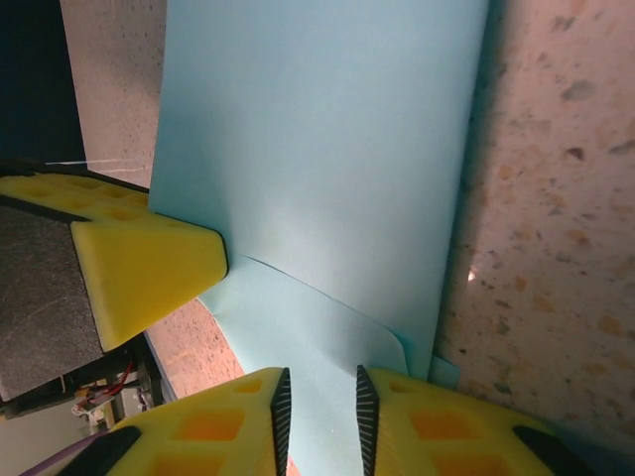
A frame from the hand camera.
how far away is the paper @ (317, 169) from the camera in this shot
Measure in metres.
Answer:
About 0.092 m
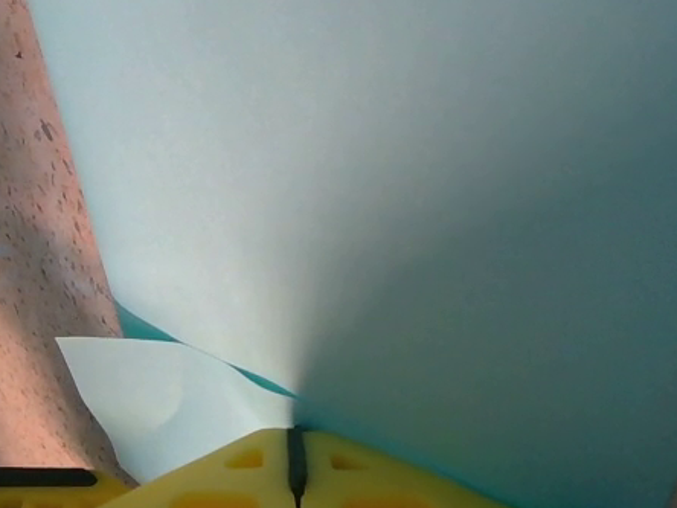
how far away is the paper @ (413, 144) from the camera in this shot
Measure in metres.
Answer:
About 0.059 m
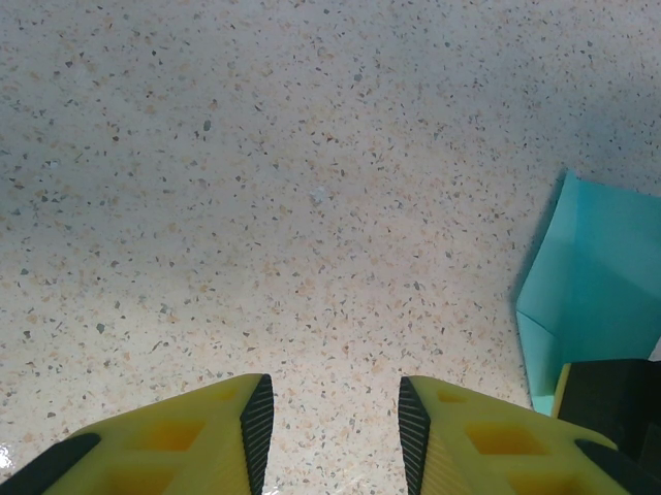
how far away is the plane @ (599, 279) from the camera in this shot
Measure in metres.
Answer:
About 0.257 m
